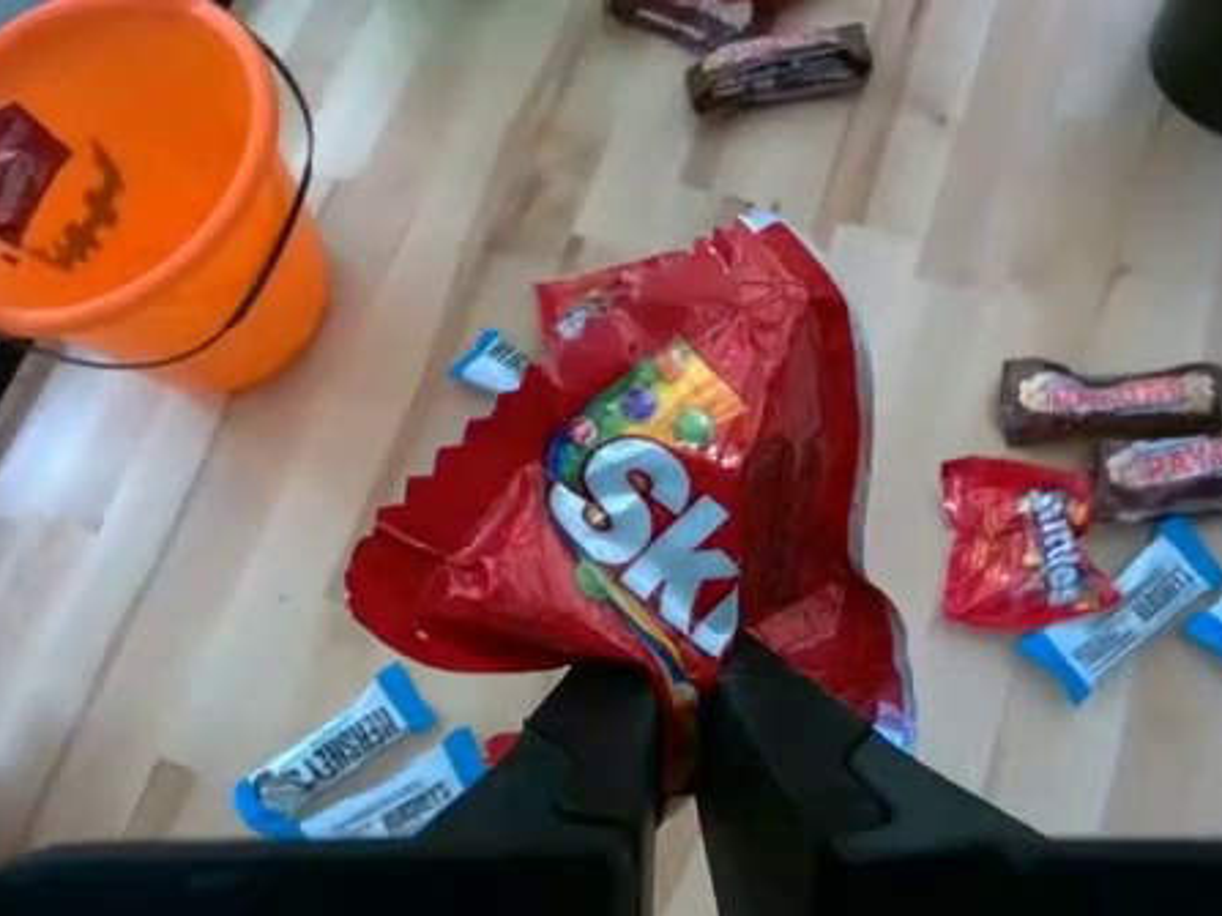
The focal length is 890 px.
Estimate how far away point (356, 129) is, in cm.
51.2
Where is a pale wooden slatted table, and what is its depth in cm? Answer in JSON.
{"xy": [1023, 222], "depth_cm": 44.1}
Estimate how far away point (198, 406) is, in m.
0.47
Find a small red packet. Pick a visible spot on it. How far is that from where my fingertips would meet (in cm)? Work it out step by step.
Where the fingertips would meet: at (675, 656), depth ≈ 11.0 cm
Small red packet: at (1018, 537), depth ≈ 37.2 cm
Forward = object depth − fingertip depth = 37.2 − 11.0 = 26.2 cm
Right of the fingertips ≈ 16.9 cm
Down from the fingertips ≈ -0.4 cm
Distance = √(forward² + right² + down²) = √(26.2² + 16.9² + (-0.4)²) = 31.2 cm
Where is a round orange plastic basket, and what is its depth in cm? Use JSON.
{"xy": [94, 179], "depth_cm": 44.1}
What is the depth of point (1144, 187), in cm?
43.8
